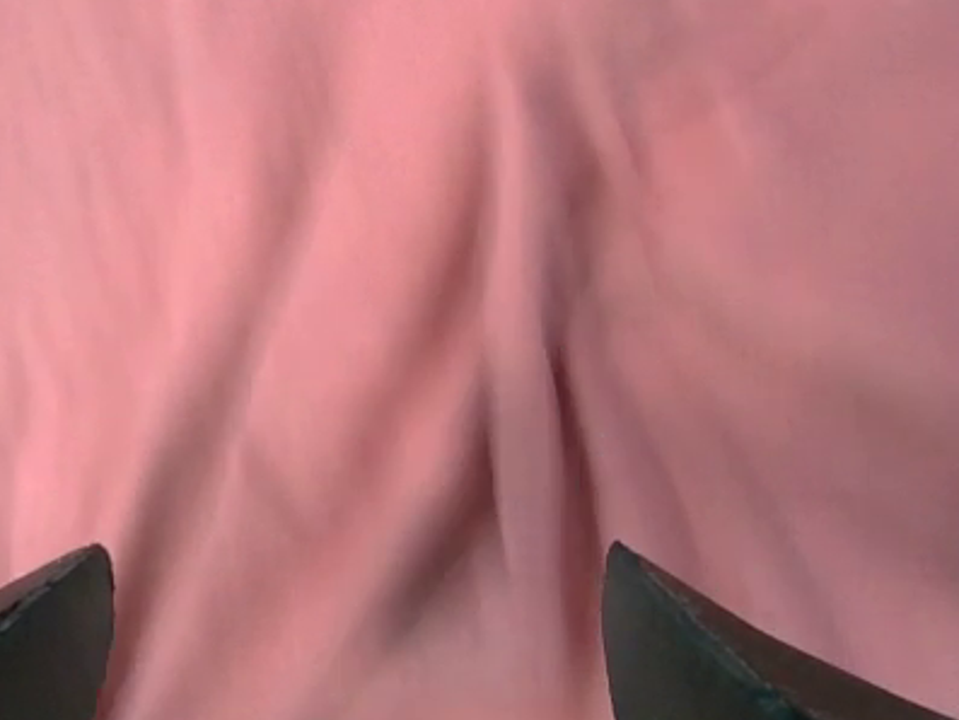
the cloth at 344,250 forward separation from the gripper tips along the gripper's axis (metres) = 0.094
